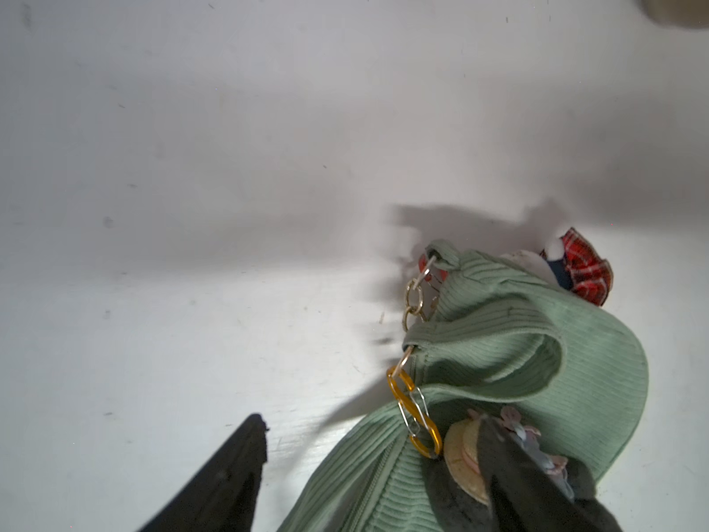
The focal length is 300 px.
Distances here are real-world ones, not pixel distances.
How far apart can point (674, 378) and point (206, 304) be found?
1.251 ft

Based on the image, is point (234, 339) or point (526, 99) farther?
point (526, 99)

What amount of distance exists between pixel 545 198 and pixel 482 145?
0.213 feet

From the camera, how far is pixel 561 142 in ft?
0.736

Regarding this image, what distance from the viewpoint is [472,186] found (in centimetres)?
21.2

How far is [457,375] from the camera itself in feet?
0.572

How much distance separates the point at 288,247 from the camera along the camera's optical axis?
19.3 cm

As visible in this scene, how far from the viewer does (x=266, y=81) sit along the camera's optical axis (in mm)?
189

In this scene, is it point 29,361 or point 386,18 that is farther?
point 386,18

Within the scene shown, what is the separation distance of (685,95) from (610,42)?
0.091 meters

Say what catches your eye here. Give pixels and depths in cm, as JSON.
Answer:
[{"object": "yellow clip", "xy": [414, 414], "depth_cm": 17.8}]

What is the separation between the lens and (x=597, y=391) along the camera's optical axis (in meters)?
0.173

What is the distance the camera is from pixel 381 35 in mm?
200

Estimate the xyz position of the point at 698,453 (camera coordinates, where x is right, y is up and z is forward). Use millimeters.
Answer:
(311, -159, 252)

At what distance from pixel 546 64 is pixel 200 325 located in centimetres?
30.4

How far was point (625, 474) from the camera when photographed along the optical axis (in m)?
0.239

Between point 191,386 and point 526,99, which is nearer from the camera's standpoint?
point 191,386

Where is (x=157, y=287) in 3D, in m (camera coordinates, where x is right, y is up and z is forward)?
(-0.113, -0.011, 0.181)
